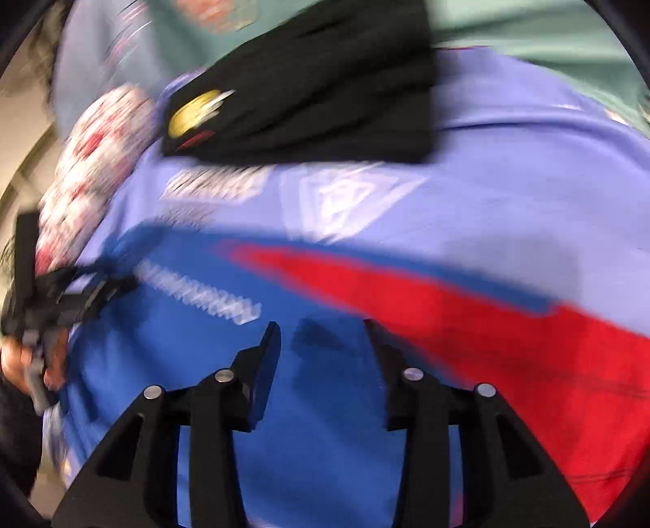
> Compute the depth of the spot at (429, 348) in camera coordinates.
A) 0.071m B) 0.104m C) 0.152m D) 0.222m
B
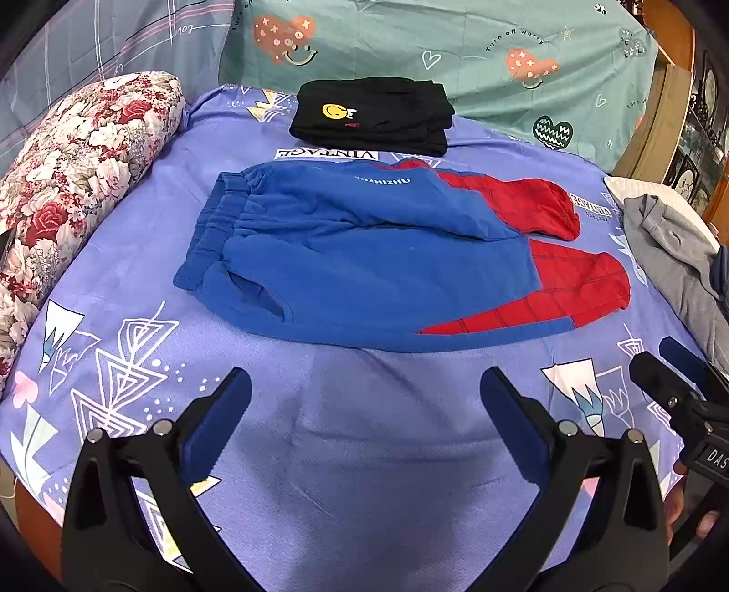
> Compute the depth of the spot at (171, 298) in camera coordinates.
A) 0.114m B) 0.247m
B
